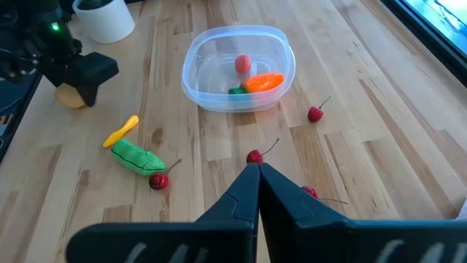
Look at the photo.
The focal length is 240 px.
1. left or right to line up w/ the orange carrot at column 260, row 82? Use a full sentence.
To bring the tool in line with the orange carrot at column 260, row 82, nudge it right.
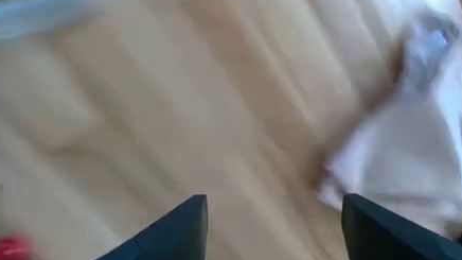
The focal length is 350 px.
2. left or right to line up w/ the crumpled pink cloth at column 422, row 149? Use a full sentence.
To bring the tool in line with the crumpled pink cloth at column 422, row 149, nudge it right.
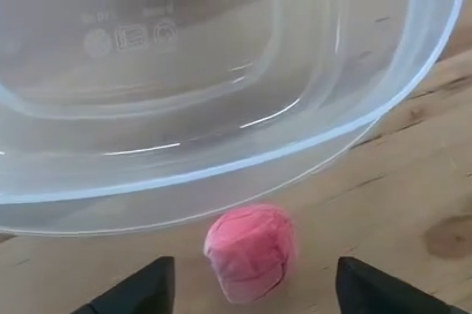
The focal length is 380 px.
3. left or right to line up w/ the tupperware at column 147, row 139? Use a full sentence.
To bring the tool in line with the tupperware at column 147, row 139, nudge it left.
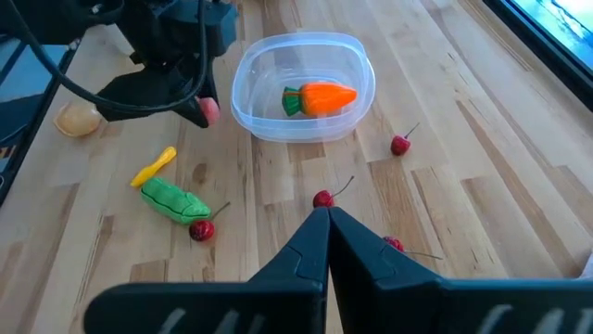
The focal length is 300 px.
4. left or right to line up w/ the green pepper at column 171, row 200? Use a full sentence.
To bring the tool in line with the green pepper at column 171, row 200, nudge it left.
